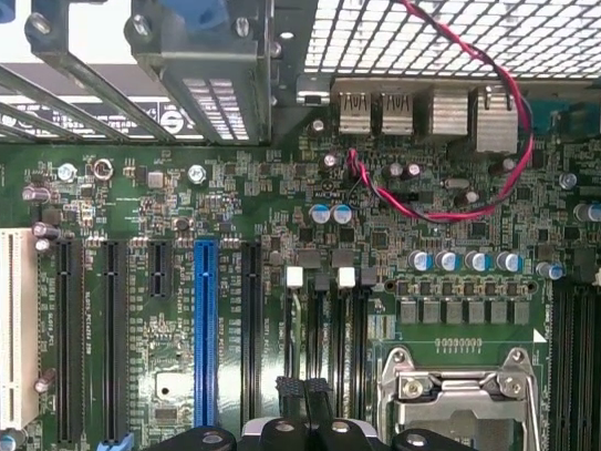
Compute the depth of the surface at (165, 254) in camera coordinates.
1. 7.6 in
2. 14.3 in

1

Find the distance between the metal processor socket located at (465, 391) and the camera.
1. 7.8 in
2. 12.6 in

1

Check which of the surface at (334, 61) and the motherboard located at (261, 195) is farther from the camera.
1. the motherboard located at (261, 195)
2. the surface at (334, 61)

1

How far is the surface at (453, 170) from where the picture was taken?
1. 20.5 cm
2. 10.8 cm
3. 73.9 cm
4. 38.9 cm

1

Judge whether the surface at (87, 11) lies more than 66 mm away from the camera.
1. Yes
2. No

1

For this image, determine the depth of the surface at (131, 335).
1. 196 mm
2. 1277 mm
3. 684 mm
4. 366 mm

1

